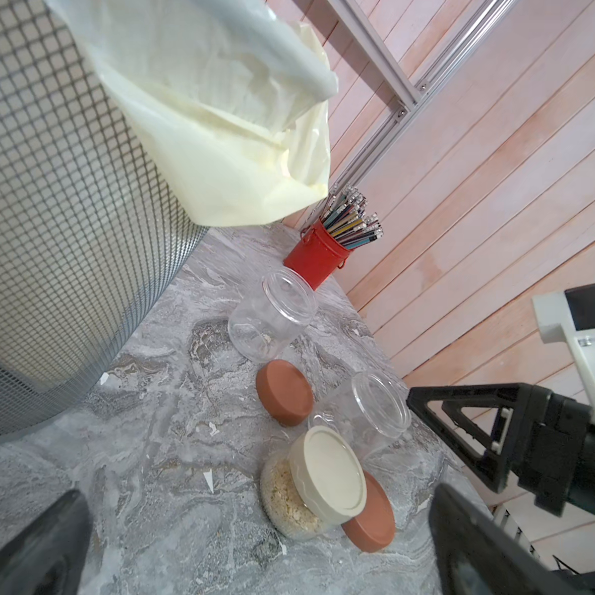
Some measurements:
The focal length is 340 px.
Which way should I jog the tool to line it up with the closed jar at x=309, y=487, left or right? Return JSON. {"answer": "right"}
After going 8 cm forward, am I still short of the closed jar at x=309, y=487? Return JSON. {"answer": true}
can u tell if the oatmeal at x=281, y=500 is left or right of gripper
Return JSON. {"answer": "right"}
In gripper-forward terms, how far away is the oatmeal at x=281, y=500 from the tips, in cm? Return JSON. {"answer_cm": 14.0}
